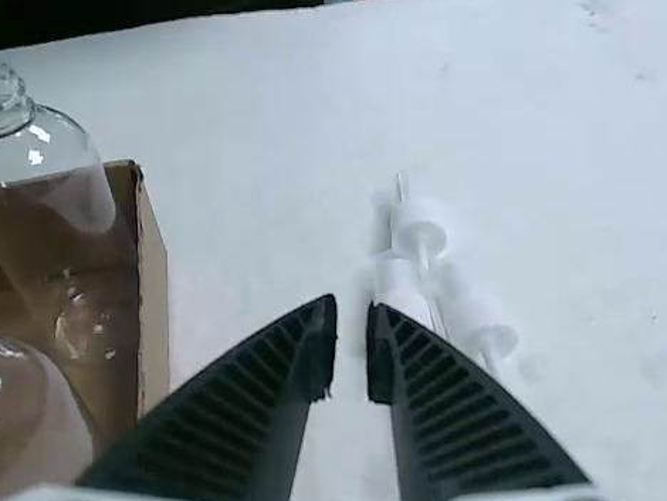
Which sits in front relative to the camera, the spot at 280,348 or the spot at 260,46?
A) the spot at 260,46 B) the spot at 280,348
Answer: B
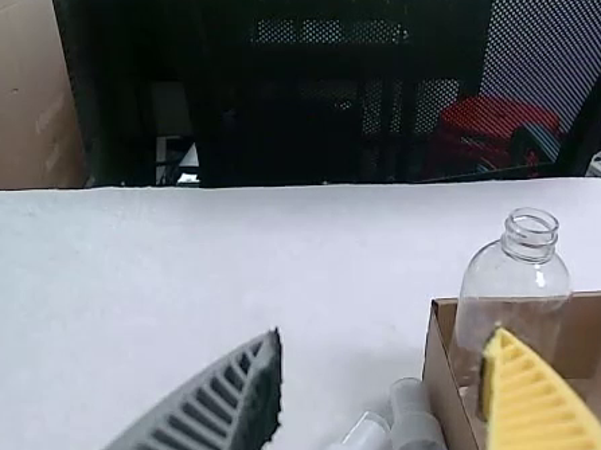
Which sits in front relative to the camera, the spot at 397,40 or the spot at 106,278?
A) the spot at 106,278 B) the spot at 397,40
Answer: A
